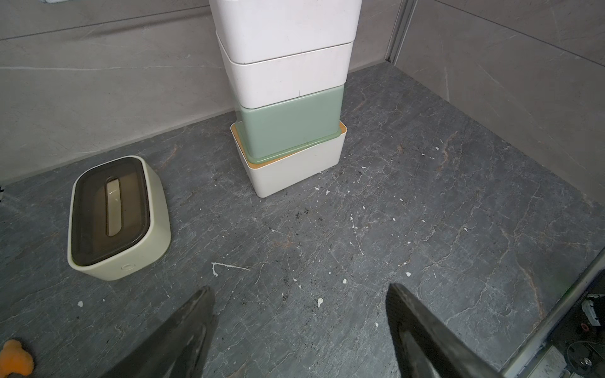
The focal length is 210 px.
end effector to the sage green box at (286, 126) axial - 28.7 centimetres
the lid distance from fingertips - 41.0 centimetres
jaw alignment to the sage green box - Left: 2.5 centimetres / up: 0.5 centimetres
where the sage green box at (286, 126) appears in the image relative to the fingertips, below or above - Above
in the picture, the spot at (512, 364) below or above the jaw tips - Below
